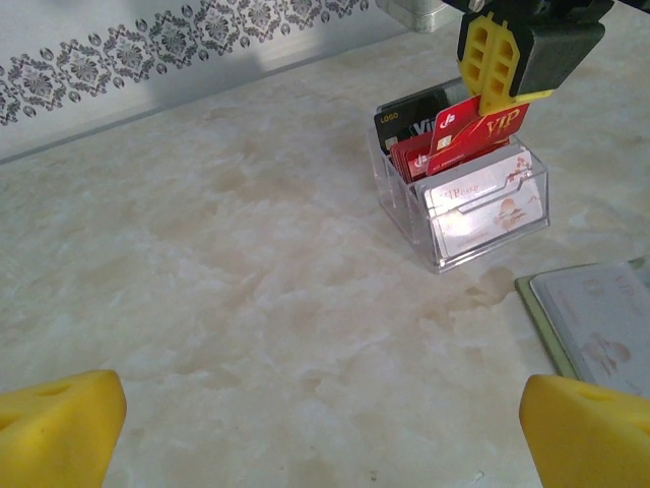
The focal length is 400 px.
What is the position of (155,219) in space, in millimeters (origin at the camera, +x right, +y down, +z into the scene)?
(-164, -29, 402)

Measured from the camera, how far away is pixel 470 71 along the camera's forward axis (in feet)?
0.801

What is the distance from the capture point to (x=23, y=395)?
3.01 inches

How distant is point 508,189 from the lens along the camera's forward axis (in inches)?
11.81

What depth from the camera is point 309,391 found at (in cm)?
26.3

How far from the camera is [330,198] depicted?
0.379 m

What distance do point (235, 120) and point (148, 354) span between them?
1.025ft

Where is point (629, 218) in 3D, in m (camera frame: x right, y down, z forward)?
(0.243, -0.023, 0.309)

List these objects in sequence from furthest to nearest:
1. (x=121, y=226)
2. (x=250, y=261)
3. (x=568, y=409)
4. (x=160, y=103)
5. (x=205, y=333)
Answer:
(x=160, y=103) > (x=121, y=226) > (x=250, y=261) > (x=205, y=333) > (x=568, y=409)

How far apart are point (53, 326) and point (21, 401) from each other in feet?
1.022

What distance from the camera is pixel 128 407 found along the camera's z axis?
277 millimetres

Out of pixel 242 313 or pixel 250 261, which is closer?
pixel 242 313

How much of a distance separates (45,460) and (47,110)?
591 millimetres

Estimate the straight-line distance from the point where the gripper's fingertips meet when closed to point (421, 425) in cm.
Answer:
17.3

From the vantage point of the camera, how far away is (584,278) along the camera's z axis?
27.0cm

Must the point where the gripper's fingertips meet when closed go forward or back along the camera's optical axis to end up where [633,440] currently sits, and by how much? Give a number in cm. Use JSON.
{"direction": "back", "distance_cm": 3.1}

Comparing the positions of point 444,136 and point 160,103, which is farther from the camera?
point 160,103

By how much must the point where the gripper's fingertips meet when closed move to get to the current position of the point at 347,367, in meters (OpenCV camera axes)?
(0.019, 0.047, 0.175)

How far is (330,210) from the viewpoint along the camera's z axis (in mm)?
368

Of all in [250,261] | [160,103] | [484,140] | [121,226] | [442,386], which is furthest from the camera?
[160,103]

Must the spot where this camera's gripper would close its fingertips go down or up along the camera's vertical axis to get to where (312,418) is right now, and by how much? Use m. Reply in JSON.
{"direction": "down", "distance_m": 0.073}

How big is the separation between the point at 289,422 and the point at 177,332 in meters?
0.117

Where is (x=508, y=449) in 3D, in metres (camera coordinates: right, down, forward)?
(0.107, 0.114, 0.222)

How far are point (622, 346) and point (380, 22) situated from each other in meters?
0.533

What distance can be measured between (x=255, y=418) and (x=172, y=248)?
18.5 centimetres

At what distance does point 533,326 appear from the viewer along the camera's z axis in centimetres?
26.5
